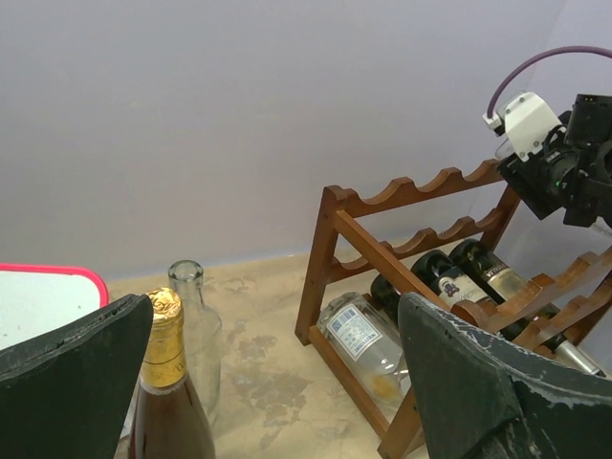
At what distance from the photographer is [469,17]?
2.143 ft

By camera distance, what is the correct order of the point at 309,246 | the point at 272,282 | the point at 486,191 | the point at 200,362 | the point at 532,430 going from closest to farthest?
the point at 532,430, the point at 200,362, the point at 272,282, the point at 309,246, the point at 486,191

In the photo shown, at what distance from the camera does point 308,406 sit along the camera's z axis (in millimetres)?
545

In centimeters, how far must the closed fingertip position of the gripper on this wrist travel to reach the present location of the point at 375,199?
40.3

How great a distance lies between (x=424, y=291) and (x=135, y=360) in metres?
0.312

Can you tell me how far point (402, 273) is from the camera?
409 mm

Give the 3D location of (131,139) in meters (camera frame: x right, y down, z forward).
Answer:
(-0.240, -0.124, 0.556)

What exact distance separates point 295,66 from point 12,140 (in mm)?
382

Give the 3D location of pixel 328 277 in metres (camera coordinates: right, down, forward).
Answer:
(0.029, 0.065, 0.555)

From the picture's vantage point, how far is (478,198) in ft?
3.084

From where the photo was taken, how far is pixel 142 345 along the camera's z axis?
0.451 ft

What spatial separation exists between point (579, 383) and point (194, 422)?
0.926 ft

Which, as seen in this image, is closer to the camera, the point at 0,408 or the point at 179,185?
the point at 0,408

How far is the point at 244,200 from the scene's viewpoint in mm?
687

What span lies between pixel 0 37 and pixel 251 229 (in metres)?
0.432

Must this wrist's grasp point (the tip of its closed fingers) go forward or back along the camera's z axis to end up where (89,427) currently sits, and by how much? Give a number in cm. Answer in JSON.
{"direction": "back", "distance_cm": 4.5}

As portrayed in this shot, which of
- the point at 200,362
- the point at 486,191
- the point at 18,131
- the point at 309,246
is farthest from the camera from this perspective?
the point at 486,191

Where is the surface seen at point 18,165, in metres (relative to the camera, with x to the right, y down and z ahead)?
(-0.374, -0.082, 0.519)

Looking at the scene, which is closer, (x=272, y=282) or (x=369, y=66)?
(x=369, y=66)

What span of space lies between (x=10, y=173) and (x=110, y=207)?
0.132m

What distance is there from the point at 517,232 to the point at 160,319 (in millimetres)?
821

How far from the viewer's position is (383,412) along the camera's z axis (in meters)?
0.537

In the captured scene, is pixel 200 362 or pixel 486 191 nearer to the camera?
pixel 200 362

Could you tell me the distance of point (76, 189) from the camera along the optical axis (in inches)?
22.35

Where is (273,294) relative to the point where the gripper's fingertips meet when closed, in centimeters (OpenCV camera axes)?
(-4.4, 8.5, 55.8)

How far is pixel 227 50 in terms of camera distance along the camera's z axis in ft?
1.758

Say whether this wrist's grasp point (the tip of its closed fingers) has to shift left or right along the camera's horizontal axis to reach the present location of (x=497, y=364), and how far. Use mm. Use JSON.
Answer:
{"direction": "right", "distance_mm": 50}
